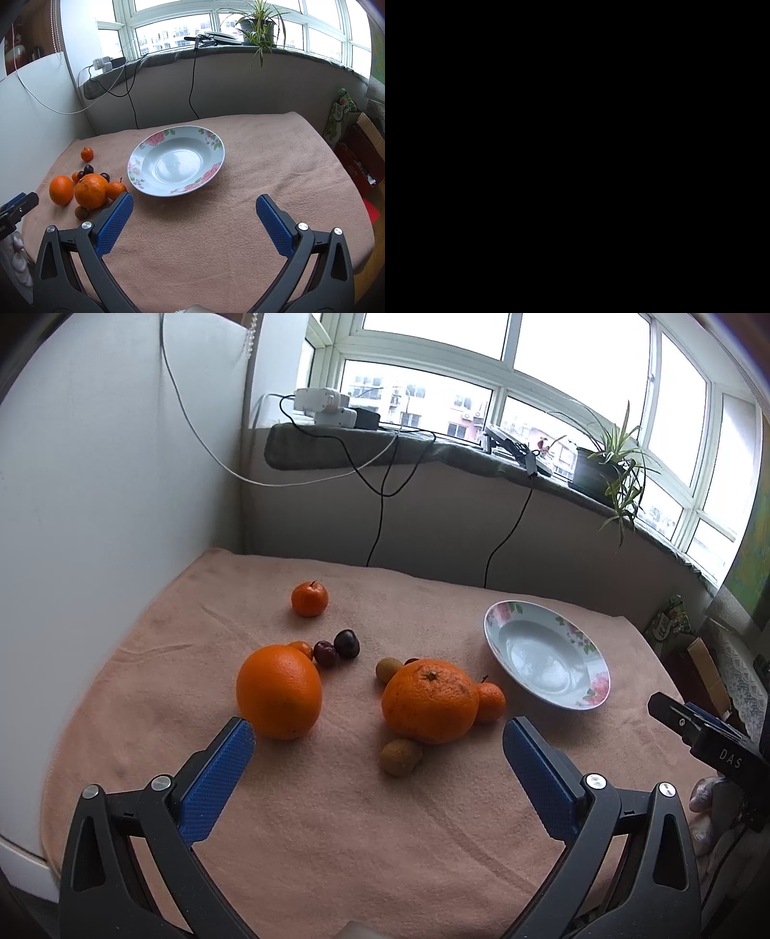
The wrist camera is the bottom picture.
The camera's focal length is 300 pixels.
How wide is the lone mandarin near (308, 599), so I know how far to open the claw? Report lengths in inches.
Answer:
The lone mandarin near (308, 599): about 1.6 in.
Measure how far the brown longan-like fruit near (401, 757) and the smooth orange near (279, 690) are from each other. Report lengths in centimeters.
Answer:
About 9.4 cm.
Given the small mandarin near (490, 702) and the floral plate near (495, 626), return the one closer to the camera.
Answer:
Closer: the small mandarin
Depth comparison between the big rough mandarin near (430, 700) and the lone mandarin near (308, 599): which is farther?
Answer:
The lone mandarin is the more distant one.
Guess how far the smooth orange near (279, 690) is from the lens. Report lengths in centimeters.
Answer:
It's about 17.9 cm away.
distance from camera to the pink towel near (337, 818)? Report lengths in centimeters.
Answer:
Around 16.6 cm.
